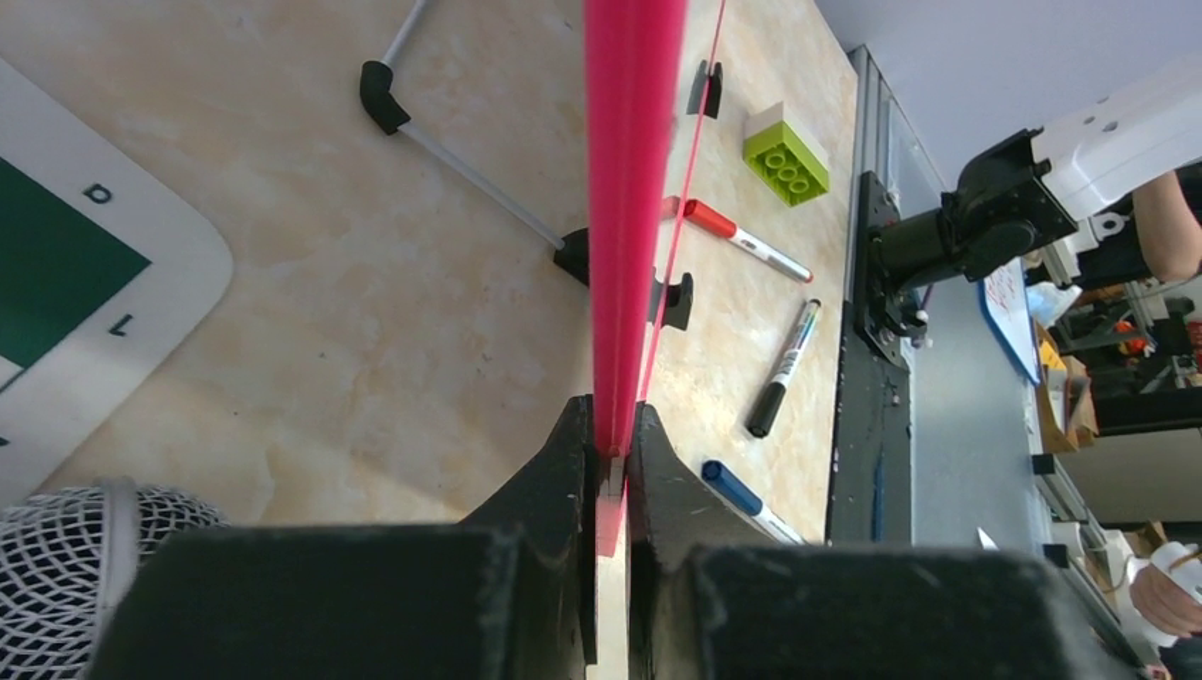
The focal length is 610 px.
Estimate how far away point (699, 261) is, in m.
0.357
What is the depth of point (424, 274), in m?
0.224
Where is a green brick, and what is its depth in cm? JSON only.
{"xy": [778, 155], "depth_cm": 42.1}
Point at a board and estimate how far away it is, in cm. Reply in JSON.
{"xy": [114, 255], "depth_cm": 15.7}
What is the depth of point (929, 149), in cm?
80.0
